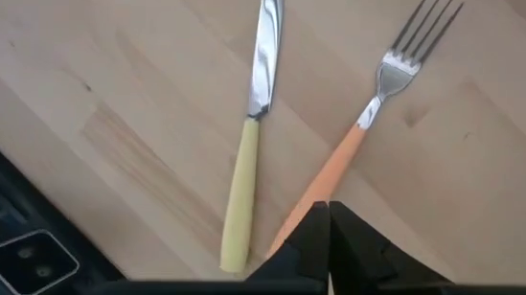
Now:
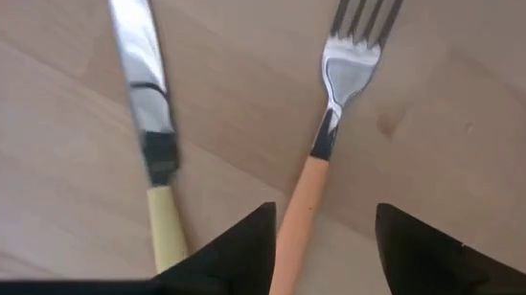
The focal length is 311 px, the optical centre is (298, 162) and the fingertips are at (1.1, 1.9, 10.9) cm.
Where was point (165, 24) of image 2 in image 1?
[287, 22]
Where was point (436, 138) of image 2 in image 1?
[443, 136]
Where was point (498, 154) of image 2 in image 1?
[485, 159]
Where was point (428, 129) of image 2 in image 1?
[439, 129]
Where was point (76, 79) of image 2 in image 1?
[224, 42]
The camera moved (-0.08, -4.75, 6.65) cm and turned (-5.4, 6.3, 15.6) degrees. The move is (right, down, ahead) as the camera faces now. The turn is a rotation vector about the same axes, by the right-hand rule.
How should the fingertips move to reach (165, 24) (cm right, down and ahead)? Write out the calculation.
Same point in image 1: (287, 22)
Lens distortion: small
With the camera's turn undone = (287, 22) rotated by (5.4, -6.3, -15.6) degrees = (207, -4)
Parallax in x = 207 - 165 = 42 px
Pixels from centre = 207 - 298 = -91 px
Depth = (focal length * move right - pixels from centre * move ahead) / parallax = (311 * (-0.08) - (-91) * 6.65) / 42 = (-24.88 - (-605.15)) / 42 = 580.27 / 42 = 13.8 cm
Right of the camera = (x - centre x) * depth / focal length = (165 - 298) * 13.8 / 311 = -5.9 cm
Down from the camera = (y - centre y) * depth / focal length = (24 - 162) * 13.8 / 311 = -6.1 cm
Offset = (right, down, depth) - fingertips = (-5.9, -6.1, 13.8) - (1.1, 1.9, 10.9) = (-7.0, -8.0, 2.9) cm
Between the fingers? no
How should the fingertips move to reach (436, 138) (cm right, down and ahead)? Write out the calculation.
Same point in image 1: (443, 136)
Lens distortion: small
With the camera's turn undone = (443, 136) rotated by (5.4, -6.3, -15.6) degrees = (390, 75)
Parallax in y = 75 - 138 = -63 px
Pixels from centre = 75 - 162 = -87 px
Depth = (focal length * move down - pixels from centre * move ahead) / parallax = (311 * (-4.75) - (-87) * 6.65) / (-63) = (-1477.25 - (-578.55)) / (-63) = -898.7 / (-63) = 14.3 cm
Right of the camera = (x - centre x) * depth / focal length = (436 - 298) * 14.3 / 311 = 6.3 cm
Down from the camera = (y - centre y) * depth / focal length = (138 - 162) * 14.3 / 311 = -1.1 cm
Offset = (right, down, depth) - fingertips = (6.3, -1.1, 14.3) - (1.1, 1.9, 10.9) = (5.2, -3.0, 3.4) cm
Between the fingers? no
